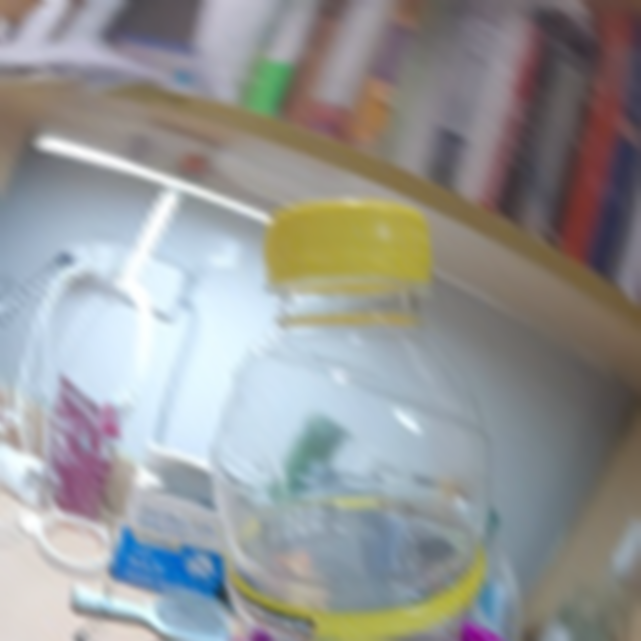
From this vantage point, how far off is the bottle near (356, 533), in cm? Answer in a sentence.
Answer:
Its depth is about 7.7 centimeters.
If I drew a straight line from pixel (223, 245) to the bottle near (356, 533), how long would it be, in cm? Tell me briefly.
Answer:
Looks like 68.0 centimeters.
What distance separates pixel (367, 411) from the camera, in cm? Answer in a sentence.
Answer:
It's 8.2 centimeters away.
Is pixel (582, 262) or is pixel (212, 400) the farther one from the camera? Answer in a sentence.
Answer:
Pixel (212, 400), it's more distant.
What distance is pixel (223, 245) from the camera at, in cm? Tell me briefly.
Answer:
Looks like 72.1 centimeters.
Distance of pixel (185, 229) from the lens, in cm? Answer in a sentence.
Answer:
It's 72.6 centimeters away.
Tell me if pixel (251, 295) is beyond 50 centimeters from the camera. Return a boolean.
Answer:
True
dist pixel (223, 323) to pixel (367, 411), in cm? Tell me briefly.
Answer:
Estimated: 65.6 centimeters.
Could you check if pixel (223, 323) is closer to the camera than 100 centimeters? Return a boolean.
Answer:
True
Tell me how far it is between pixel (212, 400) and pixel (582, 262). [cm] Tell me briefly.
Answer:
About 55.5 centimeters.
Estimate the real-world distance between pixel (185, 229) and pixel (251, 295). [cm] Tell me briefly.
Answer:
Roughly 15.3 centimeters in a straight line.
